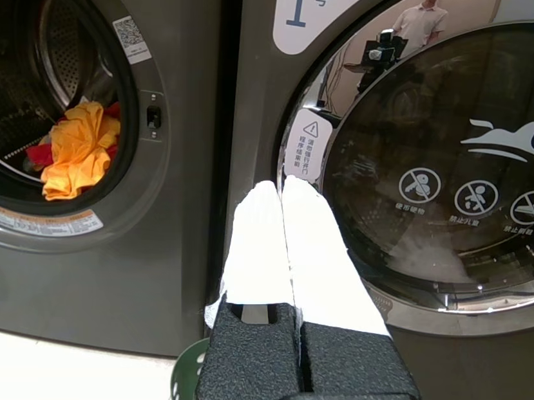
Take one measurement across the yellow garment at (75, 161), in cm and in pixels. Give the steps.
Real span ≈ 19.6 cm
Opposite edges: (64, 199), (93, 102)
Span in pixels = √((93 - 64)² + (199 - 102)²) = 101 px
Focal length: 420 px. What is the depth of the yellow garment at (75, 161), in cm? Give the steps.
Depth = focal length · real span / span in pixels = 420 · 19.6 / 101 = 81.5 cm
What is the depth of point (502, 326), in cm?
64.7
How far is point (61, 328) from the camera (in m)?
0.911
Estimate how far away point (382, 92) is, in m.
0.503
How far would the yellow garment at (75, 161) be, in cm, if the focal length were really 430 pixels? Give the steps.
Depth = focal length · real span / span in pixels = 430 · 19.6 / 101 = 83.4 cm
